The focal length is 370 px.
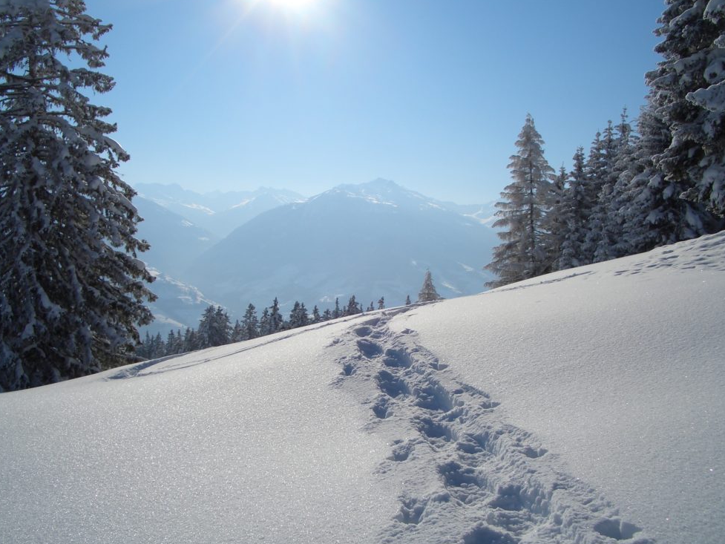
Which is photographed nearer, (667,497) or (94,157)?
(667,497)

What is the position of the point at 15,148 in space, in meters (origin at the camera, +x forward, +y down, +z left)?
(8.65, -2.93, 8.28)

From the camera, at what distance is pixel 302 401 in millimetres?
3706

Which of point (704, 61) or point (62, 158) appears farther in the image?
point (704, 61)

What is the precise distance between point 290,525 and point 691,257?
7979 millimetres

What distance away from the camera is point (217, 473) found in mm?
2604

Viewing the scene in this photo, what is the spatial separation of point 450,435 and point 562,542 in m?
1.20

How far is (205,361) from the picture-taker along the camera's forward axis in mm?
6225

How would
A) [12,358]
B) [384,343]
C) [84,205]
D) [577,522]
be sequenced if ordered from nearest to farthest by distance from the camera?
[577,522] < [384,343] < [12,358] < [84,205]

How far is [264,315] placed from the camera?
46.8m

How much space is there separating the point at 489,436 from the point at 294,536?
1.68 meters

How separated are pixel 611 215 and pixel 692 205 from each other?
358cm

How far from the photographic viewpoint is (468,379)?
375 cm

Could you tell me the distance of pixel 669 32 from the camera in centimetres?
1219

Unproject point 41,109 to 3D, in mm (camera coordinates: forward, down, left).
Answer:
(8829, -3944, 7784)

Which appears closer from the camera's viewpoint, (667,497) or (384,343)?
(667,497)

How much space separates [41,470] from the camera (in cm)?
273

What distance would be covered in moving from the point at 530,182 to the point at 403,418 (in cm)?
2340

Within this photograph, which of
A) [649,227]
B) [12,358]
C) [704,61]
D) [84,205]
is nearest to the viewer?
[12,358]

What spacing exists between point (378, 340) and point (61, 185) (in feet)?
28.4

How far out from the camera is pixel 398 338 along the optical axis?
5224mm

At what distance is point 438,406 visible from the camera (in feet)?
11.7

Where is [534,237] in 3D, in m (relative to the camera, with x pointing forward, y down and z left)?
(23.38, -2.21, -10.92)
